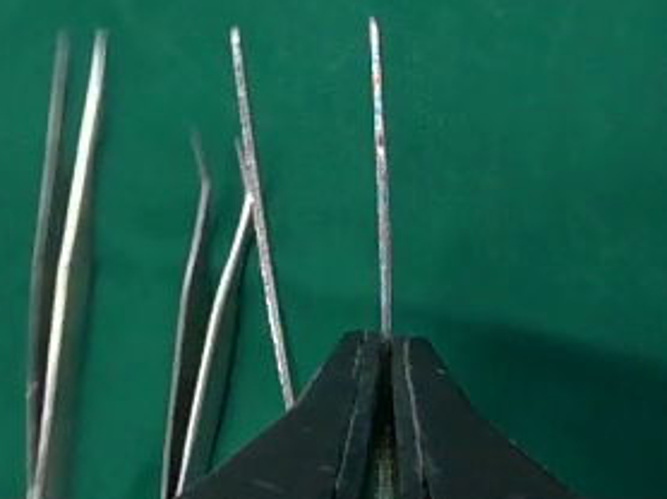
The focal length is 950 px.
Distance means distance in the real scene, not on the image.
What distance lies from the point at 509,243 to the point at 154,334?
8.3 centimetres

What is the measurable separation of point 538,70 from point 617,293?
0.041 meters

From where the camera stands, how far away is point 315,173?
187 millimetres

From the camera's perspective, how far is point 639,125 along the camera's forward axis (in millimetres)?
155

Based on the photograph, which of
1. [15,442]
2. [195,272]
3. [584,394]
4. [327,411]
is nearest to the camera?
[327,411]

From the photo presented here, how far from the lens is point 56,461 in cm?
22.4

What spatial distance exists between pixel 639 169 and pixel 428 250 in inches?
1.64

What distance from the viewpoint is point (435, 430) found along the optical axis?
0.102 meters

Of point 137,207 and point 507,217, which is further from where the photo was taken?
point 137,207

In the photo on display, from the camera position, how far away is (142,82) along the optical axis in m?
0.206

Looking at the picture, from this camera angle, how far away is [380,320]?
181 millimetres

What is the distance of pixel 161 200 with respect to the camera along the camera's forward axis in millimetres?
205

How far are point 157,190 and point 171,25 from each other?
3.5 cm

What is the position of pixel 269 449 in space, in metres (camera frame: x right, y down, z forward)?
(-0.006, 0.020, 0.097)

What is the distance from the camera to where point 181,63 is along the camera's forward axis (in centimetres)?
20.1

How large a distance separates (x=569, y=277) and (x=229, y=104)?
78mm

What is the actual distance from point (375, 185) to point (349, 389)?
0.071 m

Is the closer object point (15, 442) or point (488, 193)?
point (488, 193)

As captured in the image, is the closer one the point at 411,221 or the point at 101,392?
the point at 411,221

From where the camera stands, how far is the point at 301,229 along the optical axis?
0.621ft

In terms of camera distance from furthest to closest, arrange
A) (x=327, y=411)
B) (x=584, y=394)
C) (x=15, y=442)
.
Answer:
(x=15, y=442) → (x=584, y=394) → (x=327, y=411)

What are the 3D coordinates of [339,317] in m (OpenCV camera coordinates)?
(0.001, 0.013, 0.187)

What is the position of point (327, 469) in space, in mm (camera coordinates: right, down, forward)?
(0, 21, 91)
